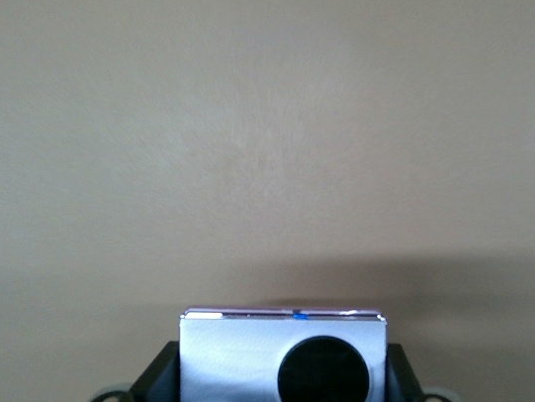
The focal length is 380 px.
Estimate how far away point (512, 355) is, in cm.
20.5
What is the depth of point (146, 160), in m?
0.209
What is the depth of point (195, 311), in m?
0.136
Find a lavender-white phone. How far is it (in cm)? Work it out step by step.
Pixel: (282, 376)
Endpoints: (181, 380), (384, 382)
Apparent size = √((384 - 181)² + (382 - 380)²) = 203 px
True size ≈ 7.1 cm
Distance = focal length × true size / apparent size = 380 × 7.1 / 203 = 13.3 cm
